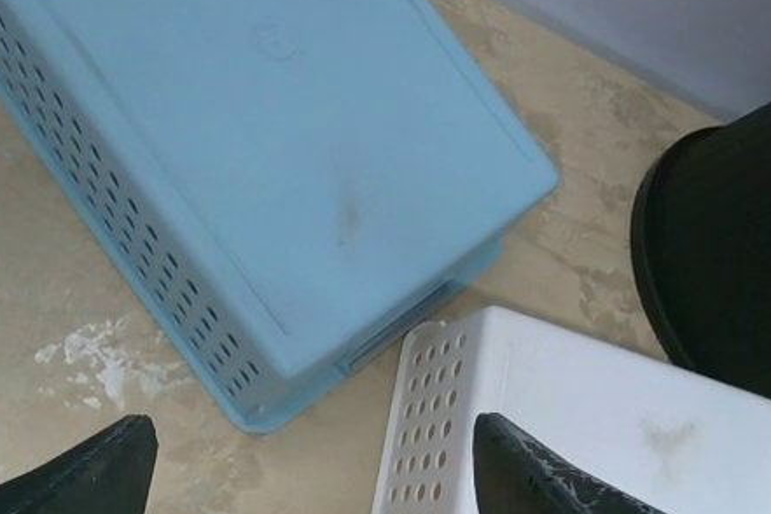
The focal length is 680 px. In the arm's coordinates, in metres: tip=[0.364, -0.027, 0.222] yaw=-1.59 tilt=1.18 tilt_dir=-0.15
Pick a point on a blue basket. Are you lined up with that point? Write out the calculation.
Blue basket: at (254, 107)
Where the gripper would land if lowered straight down: (198, 496)
Gap right in the image ~ 0.003 m
Gap up in the image ~ 0.162 m
Image right, in the arm's axes = (cos(yaw), sin(yaw)) = (cos(-1.59), sin(-1.59)) = (-0.019, -1.000)
Image up, in the arm's axes = (-sin(yaw), cos(yaw)) = (1.000, -0.019)
Move = gap right * image right + gap up * image up = 0.003 * (-0.019, -1.000) + 0.162 * (1.000, -0.019) = (0.162, -0.006) m
Target = tip + move = (0.364, -0.027) + (0.162, -0.006) = (0.526, -0.033) m
Distance to move = sqrt(0.162**2 + (-0.006)**2) = 0.162 m
Lined up (within 0.02 m)? 0.162 >= 0.02, so no
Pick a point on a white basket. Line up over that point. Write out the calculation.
White basket: at (700, 448)
Where the gripper would land if lowered straight down: (198, 496)
Gap right in the image ~ 0.233 m
Gap up in the image ~ 0.020 m
Image right, in the arm's axes = (cos(yaw), sin(yaw)) = (cos(-1.59), sin(-1.59)) = (-0.019, -1.000)
Image up, in the arm's axes = (-sin(yaw), cos(yaw)) = (1.000, -0.019)
Move = gap right * image right + gap up * image up = 0.233 * (-0.019, -1.000) + 0.020 * (1.000, -0.019) = (0.016, -0.233) m
Target = tip + move = (0.364, -0.027) + (0.016, -0.233) = (0.380, -0.260) m
Distance to move = sqrt(0.016**2 + (-0.233)**2) = 0.234 m
Lined up to begin with (within 0.02 m)? 0.234 >= 0.02, so no
